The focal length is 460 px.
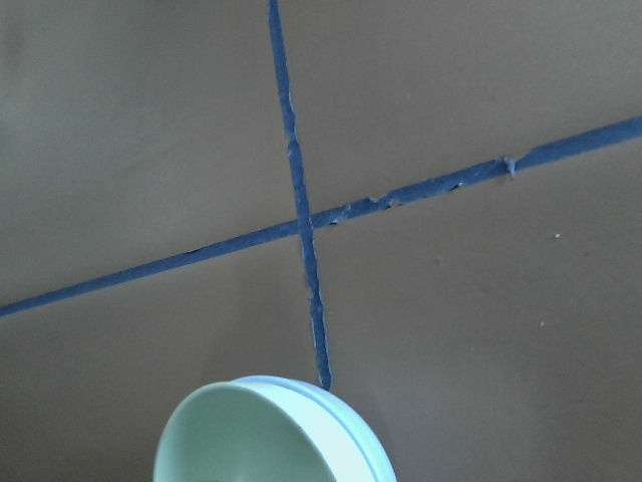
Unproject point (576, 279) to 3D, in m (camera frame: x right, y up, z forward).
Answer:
(0.125, -0.020, 0.228)

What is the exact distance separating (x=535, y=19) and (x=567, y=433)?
8.45 inches

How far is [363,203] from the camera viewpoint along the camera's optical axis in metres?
0.29

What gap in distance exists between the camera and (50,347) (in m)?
0.41

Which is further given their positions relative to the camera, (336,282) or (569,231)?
(336,282)

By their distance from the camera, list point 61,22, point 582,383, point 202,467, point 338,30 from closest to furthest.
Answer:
point 582,383 < point 202,467 < point 338,30 < point 61,22

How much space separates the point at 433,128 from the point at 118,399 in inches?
12.20

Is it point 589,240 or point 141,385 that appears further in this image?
point 141,385

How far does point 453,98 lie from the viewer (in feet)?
0.88

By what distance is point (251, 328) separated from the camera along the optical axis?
0.31 metres

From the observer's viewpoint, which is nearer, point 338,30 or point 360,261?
point 360,261

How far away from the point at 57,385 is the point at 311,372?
0.838 ft

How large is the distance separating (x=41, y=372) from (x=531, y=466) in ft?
1.32

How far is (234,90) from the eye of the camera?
1.143 ft

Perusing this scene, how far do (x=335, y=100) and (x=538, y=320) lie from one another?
0.18m

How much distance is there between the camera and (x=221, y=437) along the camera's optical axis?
0.27m

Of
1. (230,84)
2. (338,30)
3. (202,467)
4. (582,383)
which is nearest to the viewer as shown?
(582,383)

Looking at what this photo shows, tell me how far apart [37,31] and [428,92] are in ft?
1.47

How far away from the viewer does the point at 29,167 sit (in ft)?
1.53

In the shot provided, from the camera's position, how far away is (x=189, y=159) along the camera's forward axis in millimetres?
362

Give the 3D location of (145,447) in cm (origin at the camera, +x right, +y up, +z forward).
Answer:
(-13.1, -15.5, 34.5)

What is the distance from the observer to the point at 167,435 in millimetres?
257

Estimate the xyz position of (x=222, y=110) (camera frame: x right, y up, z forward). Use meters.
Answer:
(-0.076, 0.097, 0.352)
